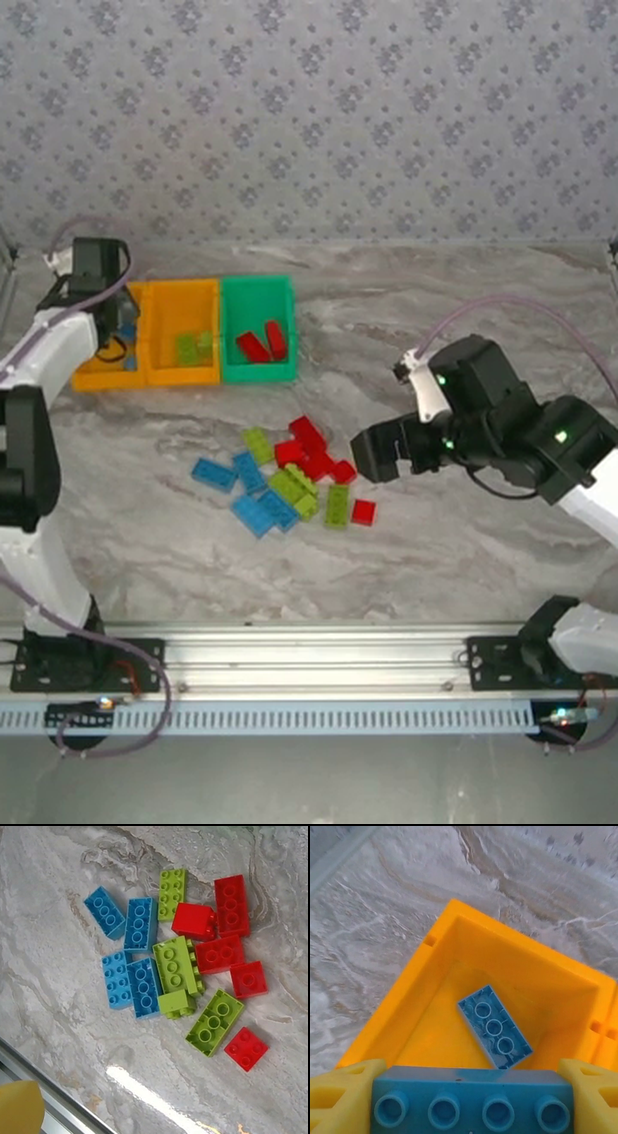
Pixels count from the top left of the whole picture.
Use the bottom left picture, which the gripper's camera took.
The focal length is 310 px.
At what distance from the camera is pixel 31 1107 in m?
0.094

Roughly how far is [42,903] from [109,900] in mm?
123

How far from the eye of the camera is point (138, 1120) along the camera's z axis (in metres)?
0.348

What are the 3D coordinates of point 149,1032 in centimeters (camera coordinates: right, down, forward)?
(-0.5, 6.0, 36.1)

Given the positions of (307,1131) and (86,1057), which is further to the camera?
(86,1057)

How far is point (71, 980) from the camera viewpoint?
16.55 inches

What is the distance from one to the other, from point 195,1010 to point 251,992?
6.8cm

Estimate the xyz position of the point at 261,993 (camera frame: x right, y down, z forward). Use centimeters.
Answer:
(10.6, 1.3, 29.8)

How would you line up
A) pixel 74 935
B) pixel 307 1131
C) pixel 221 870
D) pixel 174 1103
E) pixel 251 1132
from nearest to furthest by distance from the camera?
pixel 307 1131
pixel 251 1132
pixel 174 1103
pixel 221 870
pixel 74 935

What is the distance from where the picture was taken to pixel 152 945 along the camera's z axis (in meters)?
0.367

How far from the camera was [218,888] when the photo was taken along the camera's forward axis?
335 mm

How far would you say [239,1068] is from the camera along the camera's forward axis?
1.025ft

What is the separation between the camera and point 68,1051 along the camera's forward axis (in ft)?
1.319

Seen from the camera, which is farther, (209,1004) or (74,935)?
(74,935)

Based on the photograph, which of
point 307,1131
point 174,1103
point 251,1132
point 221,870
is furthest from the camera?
point 221,870

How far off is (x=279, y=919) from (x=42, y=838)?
14.94 inches

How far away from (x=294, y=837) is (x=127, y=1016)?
0.281 meters

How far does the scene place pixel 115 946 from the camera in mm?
402

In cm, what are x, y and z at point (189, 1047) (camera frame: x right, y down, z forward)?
(3.9, 7.4, 33.9)

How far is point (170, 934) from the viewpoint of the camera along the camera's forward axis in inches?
14.69

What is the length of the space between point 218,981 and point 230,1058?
0.082m

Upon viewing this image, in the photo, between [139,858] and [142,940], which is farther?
[139,858]

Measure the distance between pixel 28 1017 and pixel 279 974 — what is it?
0.327m
